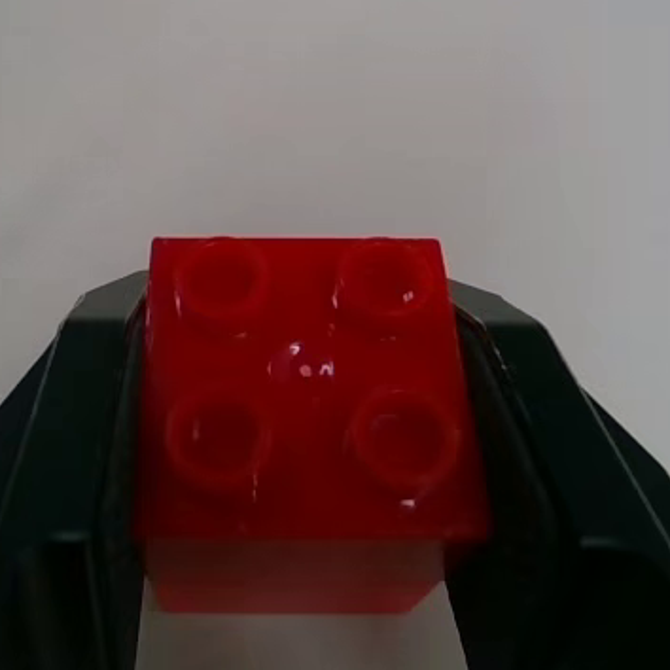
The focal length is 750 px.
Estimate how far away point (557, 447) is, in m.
0.060
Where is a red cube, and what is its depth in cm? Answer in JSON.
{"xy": [313, 476], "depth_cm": 6.6}
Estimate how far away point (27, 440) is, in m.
0.061
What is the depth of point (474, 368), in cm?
7.1
